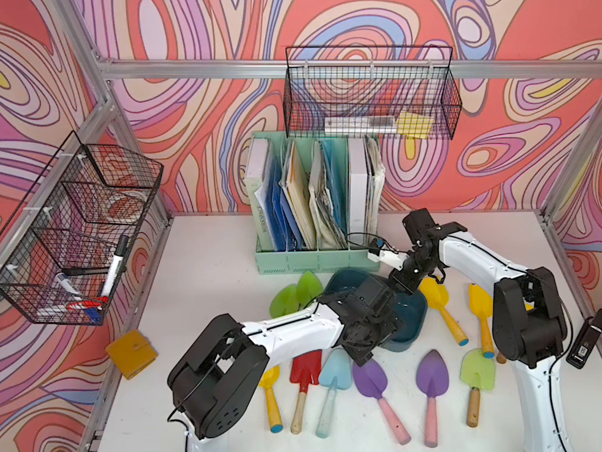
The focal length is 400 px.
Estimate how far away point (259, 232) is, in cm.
105.7
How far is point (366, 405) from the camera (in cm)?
86.5
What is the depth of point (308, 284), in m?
1.050
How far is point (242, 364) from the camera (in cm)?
48.4
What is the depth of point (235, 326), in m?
0.521
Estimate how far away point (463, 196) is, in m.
1.234
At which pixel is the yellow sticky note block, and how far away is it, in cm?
(133, 352), 94.0 cm
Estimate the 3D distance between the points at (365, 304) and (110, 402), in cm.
62.1
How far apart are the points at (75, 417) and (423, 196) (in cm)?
103.6
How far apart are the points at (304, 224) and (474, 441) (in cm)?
62.6
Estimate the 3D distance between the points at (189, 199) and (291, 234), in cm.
40.9
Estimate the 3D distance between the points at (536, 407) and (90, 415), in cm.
91.7
